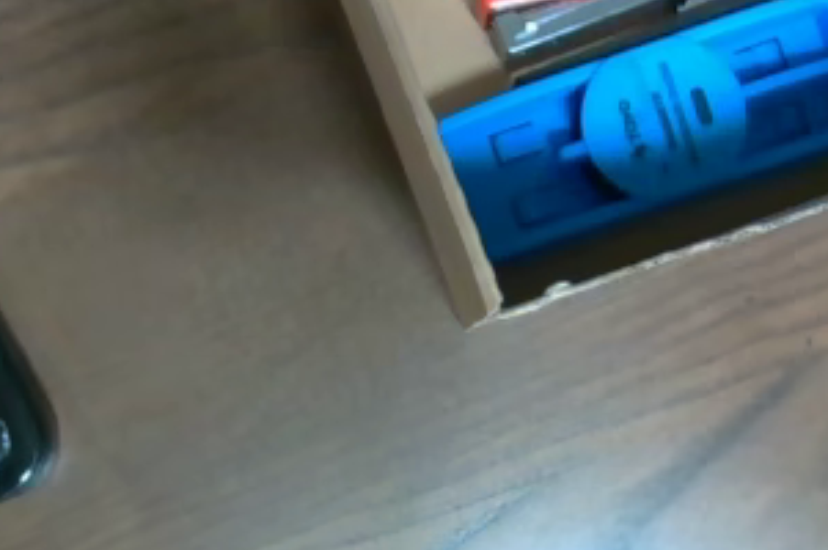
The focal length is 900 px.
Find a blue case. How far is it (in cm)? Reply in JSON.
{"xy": [724, 103], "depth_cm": 29.1}
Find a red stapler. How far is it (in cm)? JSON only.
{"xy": [590, 4], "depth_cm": 30.3}
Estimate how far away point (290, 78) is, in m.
0.326
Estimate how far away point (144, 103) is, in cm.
32.8
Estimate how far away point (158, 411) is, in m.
0.327
